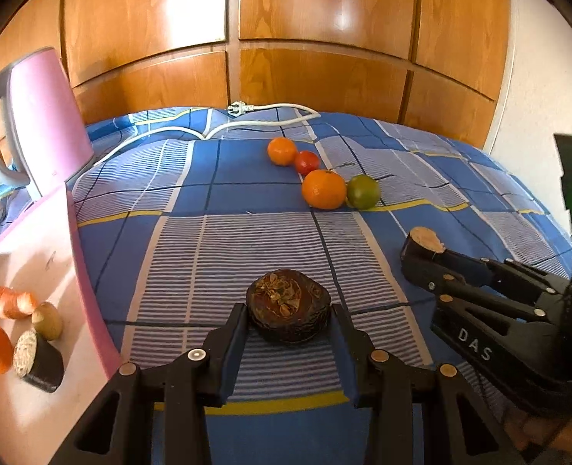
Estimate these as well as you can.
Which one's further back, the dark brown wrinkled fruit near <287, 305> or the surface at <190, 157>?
the surface at <190, 157>
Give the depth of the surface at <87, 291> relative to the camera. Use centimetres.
10.7 centimetres
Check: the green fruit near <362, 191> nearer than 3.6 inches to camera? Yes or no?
no
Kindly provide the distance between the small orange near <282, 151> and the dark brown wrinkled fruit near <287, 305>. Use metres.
0.196 metres
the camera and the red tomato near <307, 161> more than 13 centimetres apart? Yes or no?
yes
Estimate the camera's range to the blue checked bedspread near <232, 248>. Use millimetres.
167 millimetres
